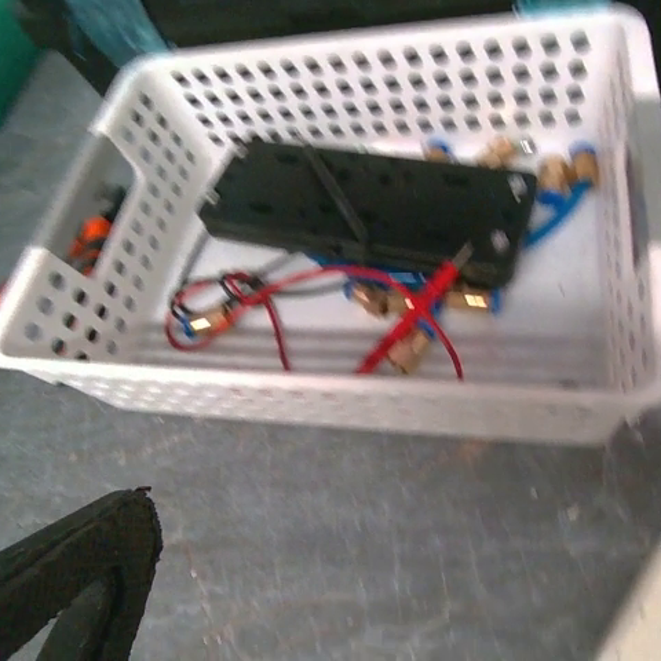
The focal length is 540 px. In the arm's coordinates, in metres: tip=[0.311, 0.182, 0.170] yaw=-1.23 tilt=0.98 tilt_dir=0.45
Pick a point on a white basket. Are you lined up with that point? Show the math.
White basket: at (583, 351)
Where the gripper would land, going straight down: (463, 578)
Gap right in the image ≈ 0.066 m
Gap up in the image ≈ 0.102 m
Image right, in the arm's axes = (cos(yaw), sin(yaw)) = (cos(-1.23), sin(-1.23)) = (0.334, -0.942)
Image up, in the arm's axes = (-sin(yaw), cos(yaw)) = (0.942, 0.334)
Move = gap right × image right + gap up × image up = 0.066 × (0.334, -0.942) + 0.102 × (0.942, 0.334) = (0.118, -0.028) m
Target = tip + move = (0.311, 0.182) + (0.118, -0.028) = (0.429, 0.154) m
Length of the move = √(0.118² + (-0.028)²) = 0.121 m
Lined up (within 0.02 m)? 0.121 ≥ 0.02, so no
